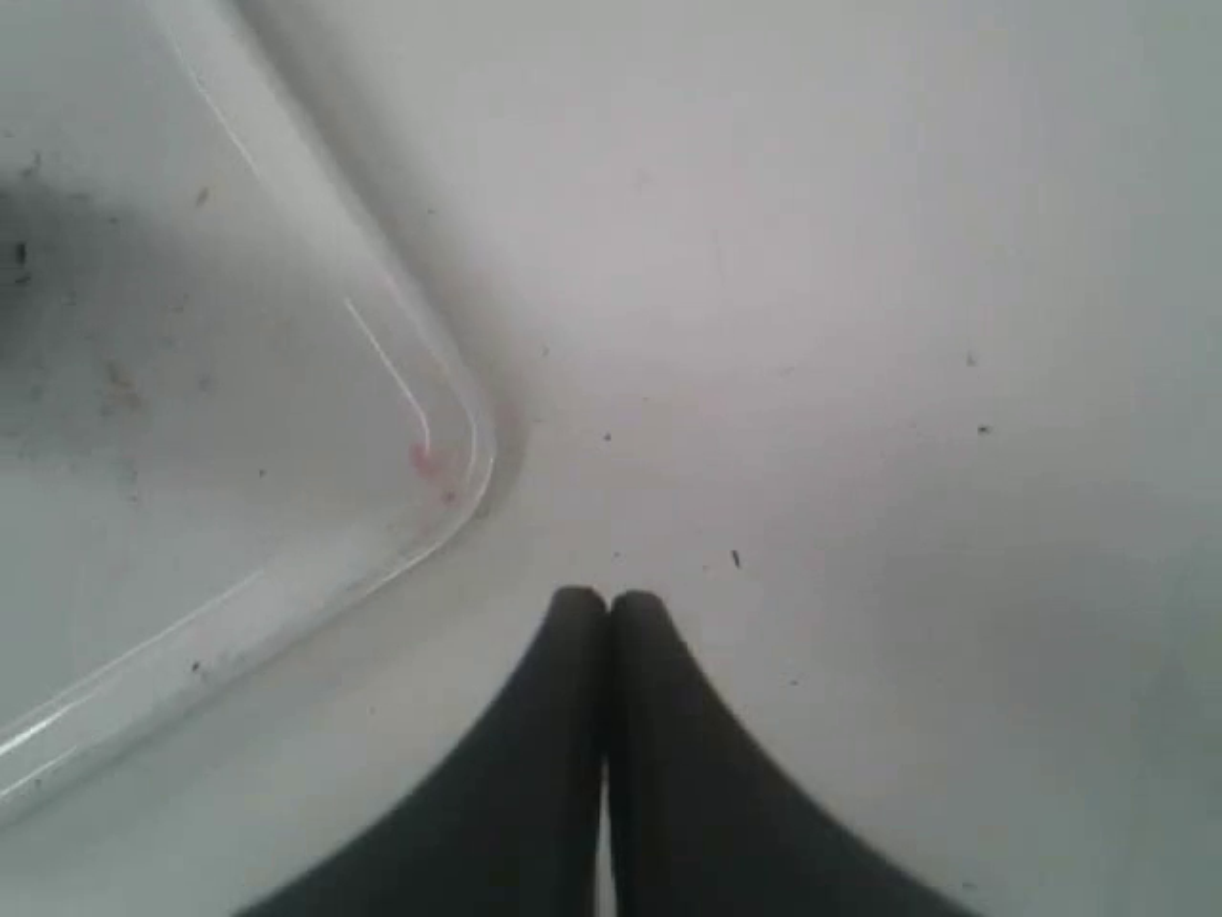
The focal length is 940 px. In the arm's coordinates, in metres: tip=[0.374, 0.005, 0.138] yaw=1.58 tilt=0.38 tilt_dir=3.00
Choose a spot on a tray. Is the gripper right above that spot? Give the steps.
Tray: pixel (243, 421)
Where the gripper would land: (568, 550)
Gap right in the image ≈ -0.083 m
Gap up in the image ≈ 0.033 m
Image right, in the arm's axes = (cos(yaw), sin(yaw)) = (cos(1.58), sin(1.58)) = (-0.009, 1.000)
Image up, in the arm's axes = (-sin(yaw), cos(yaw)) = (-1.000, -0.009)
Move = gap right · image right + gap up · image up = -0.083 · (-0.009, 1.000) + 0.033 · (-1.000, -0.009) = (-0.032, -0.083) m
New position = tip + move = (0.374, 0.005) + (-0.032, -0.083) = (0.342, -0.078) m
Distance to move = √((-0.032)² + (-0.083)²) = 0.089 m
Lined up (within 0.02 m)? 0.089 ≥ 0.02, so no
